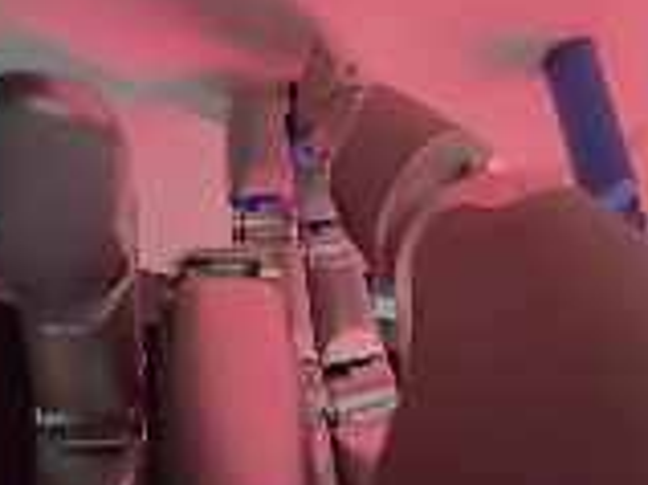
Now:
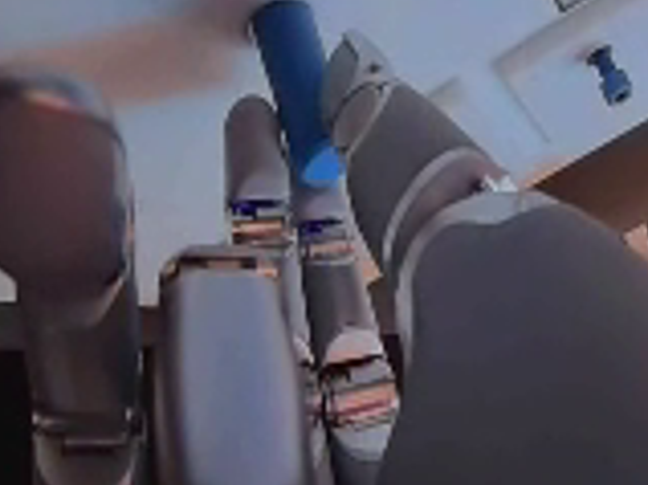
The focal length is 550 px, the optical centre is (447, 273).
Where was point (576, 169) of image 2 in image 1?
out of view
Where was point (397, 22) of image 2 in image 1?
[629, 72]
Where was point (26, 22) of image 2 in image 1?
[328, 2]
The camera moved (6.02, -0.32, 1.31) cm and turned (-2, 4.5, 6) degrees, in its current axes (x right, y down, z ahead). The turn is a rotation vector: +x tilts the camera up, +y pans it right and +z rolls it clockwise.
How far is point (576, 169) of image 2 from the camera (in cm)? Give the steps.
Same point in image 1: out of view, so can't triangulate
Depth ≈ 39.5 cm
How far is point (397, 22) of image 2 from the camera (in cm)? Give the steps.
Same point in image 1: (629, 72)
Lens distortion: too large to triangulate
Depth ≈ 17.4 cm
